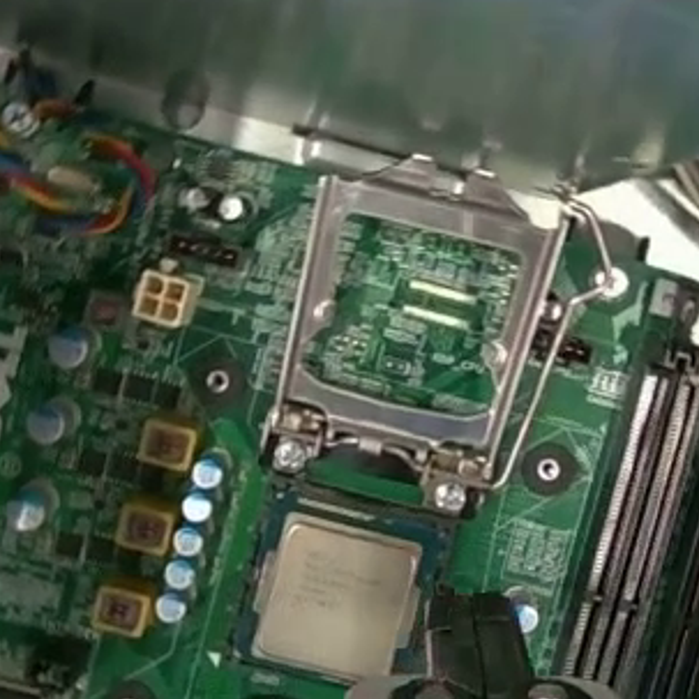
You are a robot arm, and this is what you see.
green circuit board pixel - x=49, y=469
